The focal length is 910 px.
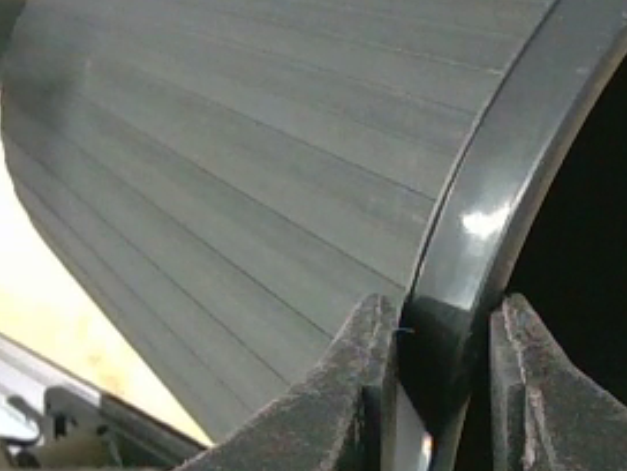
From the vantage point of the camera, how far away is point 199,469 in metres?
0.080

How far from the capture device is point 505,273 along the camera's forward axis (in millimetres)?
136

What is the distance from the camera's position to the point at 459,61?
6.27 inches

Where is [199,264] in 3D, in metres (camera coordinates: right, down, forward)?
(-0.026, 0.007, 0.219)

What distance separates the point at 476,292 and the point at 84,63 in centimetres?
20.3

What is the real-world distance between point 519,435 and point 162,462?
569 mm

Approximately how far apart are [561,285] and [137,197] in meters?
0.136

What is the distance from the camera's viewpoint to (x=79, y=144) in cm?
29.3

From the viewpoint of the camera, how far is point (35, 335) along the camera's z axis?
0.788m

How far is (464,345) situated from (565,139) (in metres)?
0.035

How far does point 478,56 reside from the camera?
6.14 inches

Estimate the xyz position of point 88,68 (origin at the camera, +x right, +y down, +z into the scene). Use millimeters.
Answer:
(-69, -53, 297)

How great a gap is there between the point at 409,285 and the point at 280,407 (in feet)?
0.182

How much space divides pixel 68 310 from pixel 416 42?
24.17 inches

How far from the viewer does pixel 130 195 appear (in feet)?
0.841

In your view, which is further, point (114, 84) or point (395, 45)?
point (114, 84)

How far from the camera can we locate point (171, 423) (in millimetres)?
643

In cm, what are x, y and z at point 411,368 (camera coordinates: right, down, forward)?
(1.6, 2.1, 14.4)

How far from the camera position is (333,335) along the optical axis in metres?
0.168
